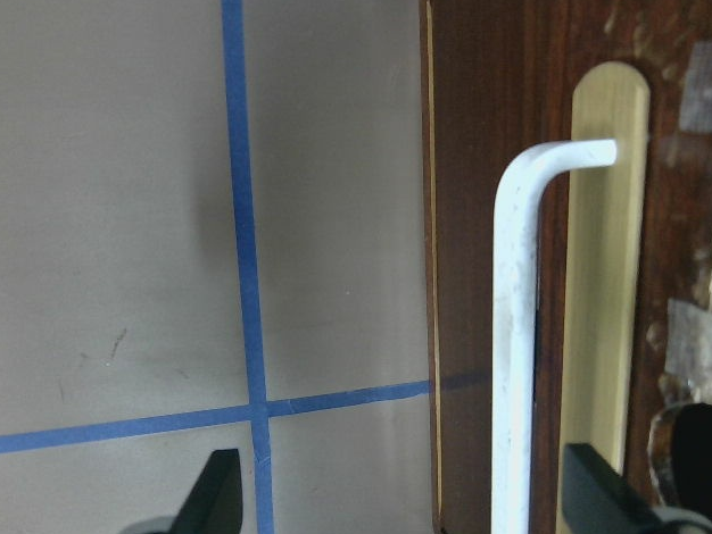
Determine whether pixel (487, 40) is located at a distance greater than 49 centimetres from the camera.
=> No
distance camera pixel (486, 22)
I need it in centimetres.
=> About 21.9 centimetres from the camera.
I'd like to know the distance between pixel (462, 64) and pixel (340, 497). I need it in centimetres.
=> approx 26.3 centimetres
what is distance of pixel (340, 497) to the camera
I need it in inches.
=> That's 13.2 inches.
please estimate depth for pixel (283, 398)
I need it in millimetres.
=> The depth is 310 millimetres.
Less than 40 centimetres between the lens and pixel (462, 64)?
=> Yes
